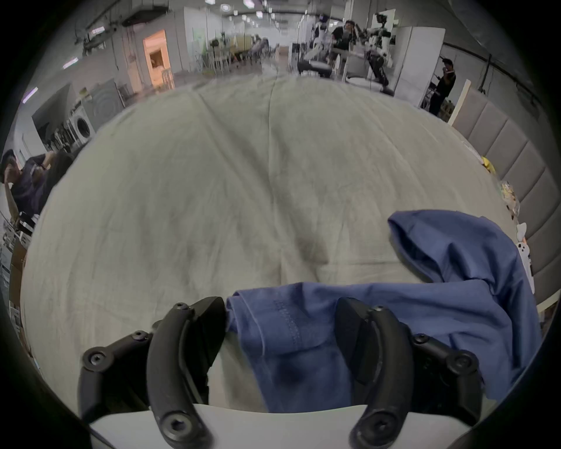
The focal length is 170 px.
**Question:** Please tell me the depth of the surface at (383, 282) as seen from the camera. Answer in a sentence.
**Answer:** Measured from the camera, the surface at (383, 282) is 4.3 in away.

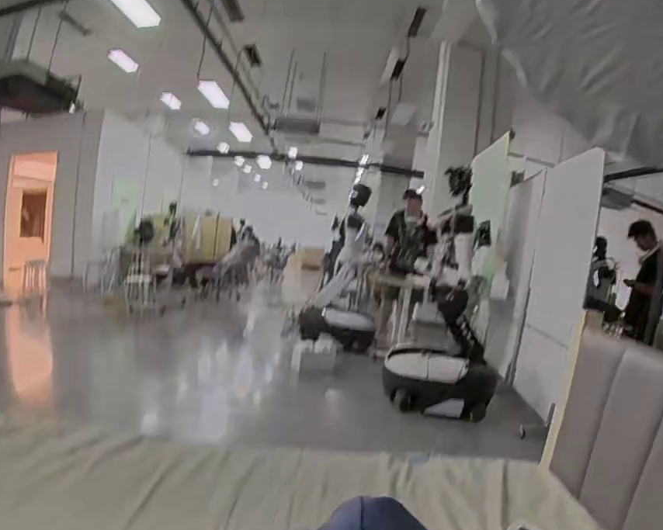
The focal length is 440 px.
**Question:** Please tell me the depth of the surface at (137, 22) as seen from the camera. Answer in a sentence.
**Answer:** Measured from the camera, the surface at (137, 22) is 176.1 in away.

